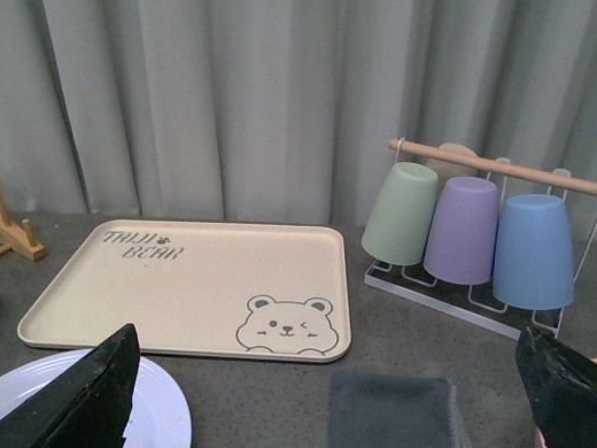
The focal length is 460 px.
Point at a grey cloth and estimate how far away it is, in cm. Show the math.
Location: (400, 442)
Endpoints: (328, 437), (467, 437)
Size in the image = 467 − 328 = 139 px
Physical size ≈ 12.1 cm
Distance from the camera = focal length × physical size ÷ size in the image = 460 × 12.1 ÷ 139 = 40.0 cm
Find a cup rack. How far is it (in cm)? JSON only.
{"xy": [473, 304], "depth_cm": 55.7}
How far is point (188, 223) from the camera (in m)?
0.730
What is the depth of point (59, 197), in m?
0.755
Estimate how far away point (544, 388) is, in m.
0.089
